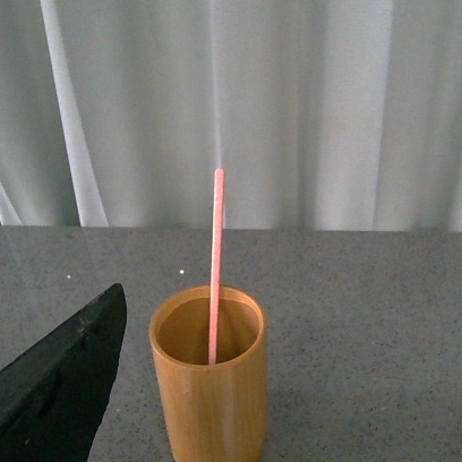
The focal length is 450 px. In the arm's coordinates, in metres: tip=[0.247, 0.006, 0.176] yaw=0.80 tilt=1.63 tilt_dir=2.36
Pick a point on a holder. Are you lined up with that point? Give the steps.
Holder: pixel (207, 383)
Going straight down, the gripper lands: below the picture
Gap right in the picture ≈ -0.049 m
Gap up in the picture ≈ 0.122 m
Picture right, in the arm's axes = (cos(yaw), sin(yaw)) = (cos(0.80), sin(0.80)) = (0.697, 0.717)
Picture up, in the arm's axes = (-sin(yaw), cos(yaw)) = (-0.717, 0.697)
Move = gap right × picture right + gap up × picture up = -0.049 × (0.697, 0.717) + 0.122 × (-0.717, 0.697) = (-0.122, 0.050) m
Goal = tip + move = (0.247, 0.006) + (-0.122, 0.050) = (0.125, 0.056) m
Distance to move = √((-0.122)² + 0.050²) = 0.132 m
Lined up (within 0.02 m)? 0.132 ≥ 0.02, so no
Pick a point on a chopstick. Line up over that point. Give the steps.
Chopstick: pixel (215, 257)
Going straight down, the gripper lands: below the picture
Gap right in the picture ≈ -0.048 m
Gap up in the picture ≈ 0.202 m
Picture right, in the arm's axes = (cos(yaw), sin(yaw)) = (cos(0.80), sin(0.80)) = (0.697, 0.717)
Picture up, in the arm's axes = (-sin(yaw), cos(yaw)) = (-0.717, 0.697)
Move = gap right × picture right + gap up × picture up = -0.048 × (0.697, 0.717) + 0.202 × (-0.717, 0.697) = (-0.178, 0.106) m
Goal = tip + move = (0.247, 0.006) + (-0.178, 0.106) = (0.069, 0.112) m
Distance to move = √((-0.178)² + 0.106²) = 0.207 m
Lined up to begin with (within 0.02 m)? 0.207 ≥ 0.02, so no
